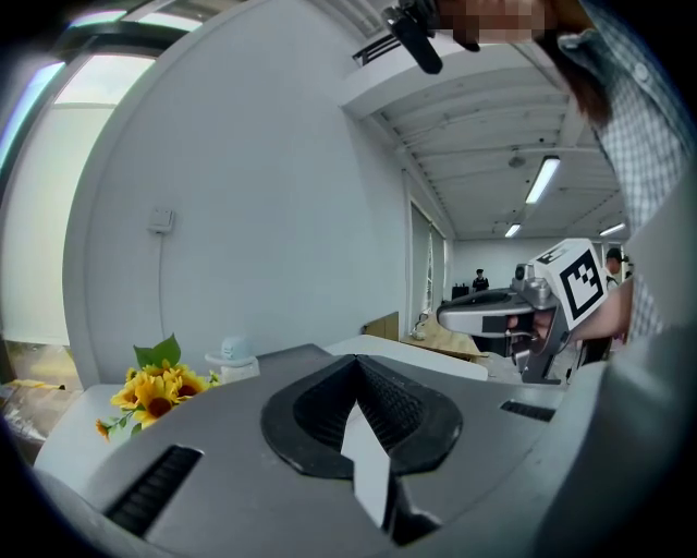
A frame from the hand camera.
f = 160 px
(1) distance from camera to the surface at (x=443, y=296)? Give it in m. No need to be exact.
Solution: 4.2 meters.
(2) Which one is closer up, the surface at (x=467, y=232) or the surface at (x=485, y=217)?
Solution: The surface at (x=485, y=217).
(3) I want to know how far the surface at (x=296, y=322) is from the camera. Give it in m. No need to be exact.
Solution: 0.8 meters.
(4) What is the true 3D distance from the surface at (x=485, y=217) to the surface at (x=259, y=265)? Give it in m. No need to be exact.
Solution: 4.4 meters.
